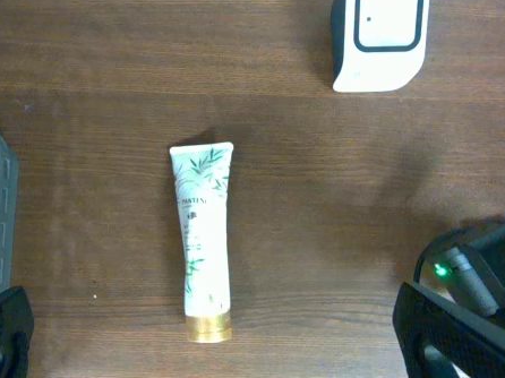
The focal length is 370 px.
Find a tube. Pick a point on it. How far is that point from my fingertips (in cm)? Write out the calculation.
Where the fingertips would meet: at (213, 305), depth ≈ 9.5 cm
Tube: at (200, 162), depth ≈ 41.2 cm
Forward = object depth − fingertip depth = 41.2 − 9.5 = 31.7 cm
Right of the fingertips ≈ -1.7 cm
Down from the fingertips ≈ -4.8 cm
Straight-line distance = √(forward² + right² + down²) = √(31.7² + (-1.7)² + (-4.8)²) = 32.1 cm
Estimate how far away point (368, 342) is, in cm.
42.0
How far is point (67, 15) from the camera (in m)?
0.462
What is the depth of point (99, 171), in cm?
43.8
